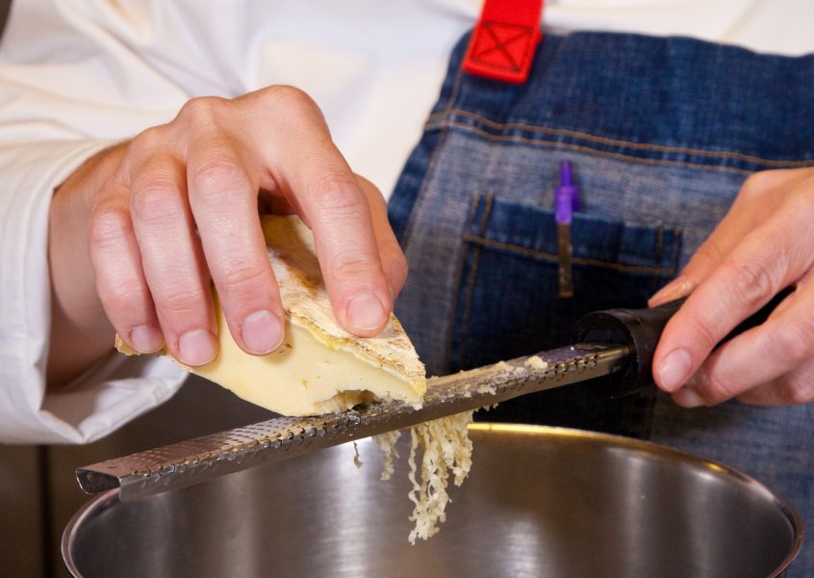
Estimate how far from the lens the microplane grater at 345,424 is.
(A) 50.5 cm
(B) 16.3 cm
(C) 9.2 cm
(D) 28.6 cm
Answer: A
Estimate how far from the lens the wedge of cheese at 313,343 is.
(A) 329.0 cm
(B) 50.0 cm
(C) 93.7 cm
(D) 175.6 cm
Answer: B
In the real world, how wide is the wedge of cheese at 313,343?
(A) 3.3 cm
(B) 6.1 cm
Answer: B
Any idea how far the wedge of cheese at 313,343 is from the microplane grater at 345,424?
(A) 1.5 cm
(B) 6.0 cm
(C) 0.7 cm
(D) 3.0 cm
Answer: D
